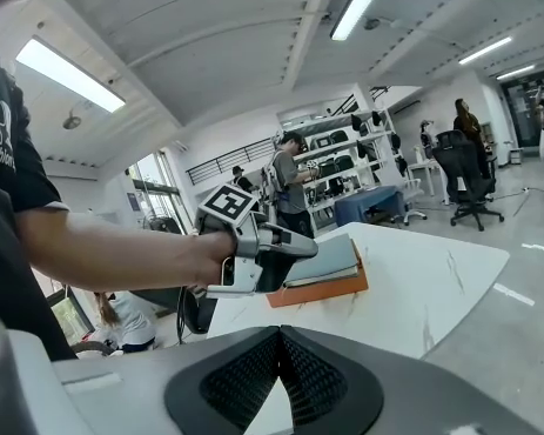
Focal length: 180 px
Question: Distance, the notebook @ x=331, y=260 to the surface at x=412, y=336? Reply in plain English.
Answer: Measured in 3D, the distance from the notebook @ x=331, y=260 to the surface at x=412, y=336 is 21 cm.

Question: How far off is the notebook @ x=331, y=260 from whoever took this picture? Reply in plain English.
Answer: From the look of it, the notebook @ x=331, y=260 is 36 cm from the camera.

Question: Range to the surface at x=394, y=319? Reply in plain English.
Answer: In this image, the depth of the surface at x=394, y=319 is roughly 23 cm.

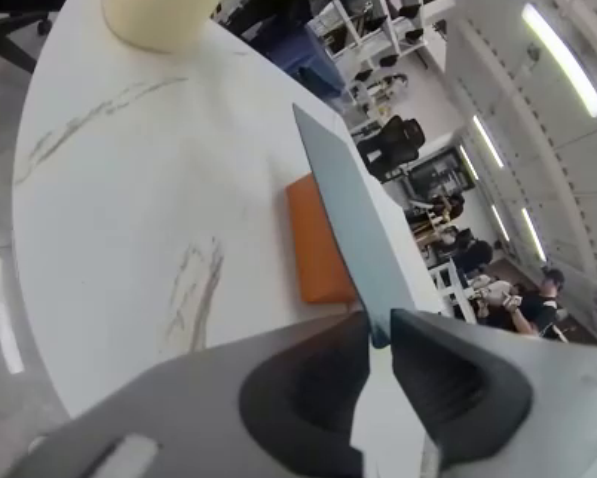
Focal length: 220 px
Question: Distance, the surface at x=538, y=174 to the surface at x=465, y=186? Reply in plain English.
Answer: Measured in 3D, the distance from the surface at x=538, y=174 to the surface at x=465, y=186 is 155 cm.

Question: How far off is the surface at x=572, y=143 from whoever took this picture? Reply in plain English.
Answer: From the look of it, the surface at x=572, y=143 is 120 cm from the camera.

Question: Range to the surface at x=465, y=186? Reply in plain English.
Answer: In this image, the depth of the surface at x=465, y=186 is roughly 370 cm.

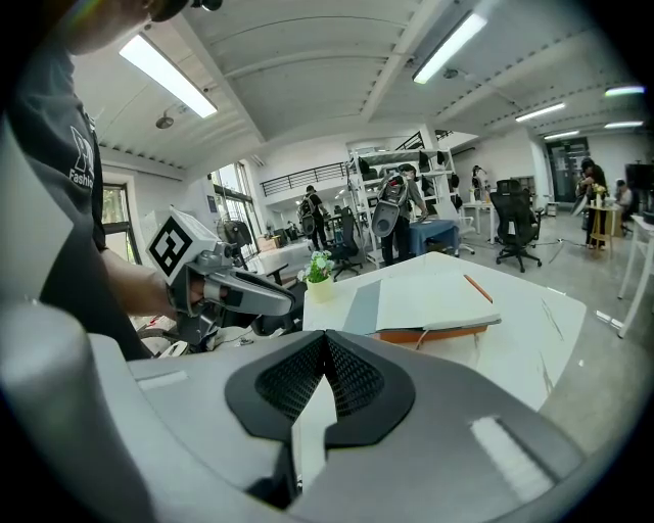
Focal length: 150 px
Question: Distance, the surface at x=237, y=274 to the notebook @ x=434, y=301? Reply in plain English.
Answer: Measured in 3D, the distance from the surface at x=237, y=274 to the notebook @ x=434, y=301 is 36 cm.

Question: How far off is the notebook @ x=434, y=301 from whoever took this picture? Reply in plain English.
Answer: From the look of it, the notebook @ x=434, y=301 is 27 cm from the camera.

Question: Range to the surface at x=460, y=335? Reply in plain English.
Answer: In this image, the depth of the surface at x=460, y=335 is roughly 25 cm.

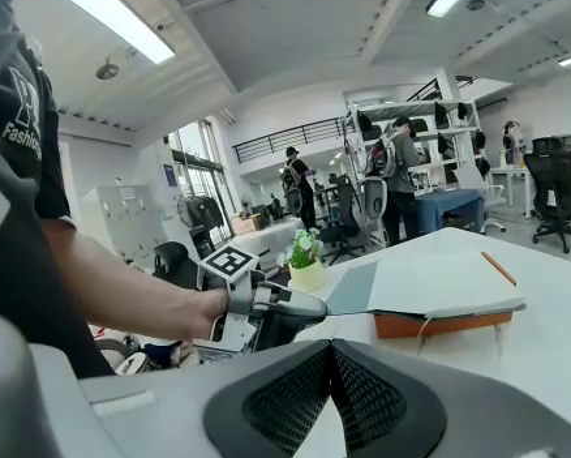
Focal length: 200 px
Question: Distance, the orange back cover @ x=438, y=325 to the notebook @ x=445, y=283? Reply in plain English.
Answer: Measured in 3D, the distance from the orange back cover @ x=438, y=325 to the notebook @ x=445, y=283 is 7 cm.

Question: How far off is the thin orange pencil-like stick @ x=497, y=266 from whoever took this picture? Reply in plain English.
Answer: From the look of it, the thin orange pencil-like stick @ x=497, y=266 is 21 cm from the camera.

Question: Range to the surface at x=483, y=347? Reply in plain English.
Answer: In this image, the depth of the surface at x=483, y=347 is roughly 17 cm.

